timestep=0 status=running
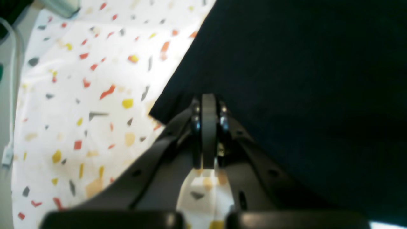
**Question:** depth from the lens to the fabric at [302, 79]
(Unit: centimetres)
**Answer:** Approx. 12.3cm.

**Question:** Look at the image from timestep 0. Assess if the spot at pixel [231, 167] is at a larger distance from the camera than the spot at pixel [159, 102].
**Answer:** No.

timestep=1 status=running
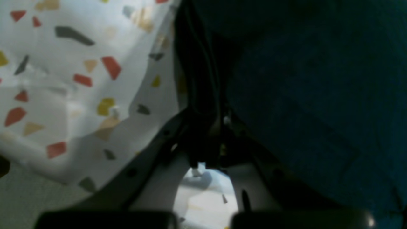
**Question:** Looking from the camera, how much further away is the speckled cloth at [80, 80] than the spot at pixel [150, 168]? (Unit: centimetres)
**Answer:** Approx. 4.1cm.

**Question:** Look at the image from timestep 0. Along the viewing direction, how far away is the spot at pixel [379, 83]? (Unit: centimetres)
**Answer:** Approx. 10.9cm.

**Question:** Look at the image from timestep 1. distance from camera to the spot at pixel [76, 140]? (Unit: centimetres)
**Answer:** Approx. 10.7cm.

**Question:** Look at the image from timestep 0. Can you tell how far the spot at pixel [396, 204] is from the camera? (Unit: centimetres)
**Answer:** Approx. 9.5cm.

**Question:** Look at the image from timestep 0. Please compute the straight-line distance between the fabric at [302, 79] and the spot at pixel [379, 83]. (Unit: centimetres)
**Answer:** Approx. 4.5cm.

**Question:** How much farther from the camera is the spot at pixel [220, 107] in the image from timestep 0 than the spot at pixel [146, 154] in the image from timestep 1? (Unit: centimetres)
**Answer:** 3.3cm.

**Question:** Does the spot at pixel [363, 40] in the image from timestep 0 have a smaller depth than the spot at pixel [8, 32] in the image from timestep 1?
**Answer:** No.

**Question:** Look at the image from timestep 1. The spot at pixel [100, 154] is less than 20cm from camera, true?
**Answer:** Yes.

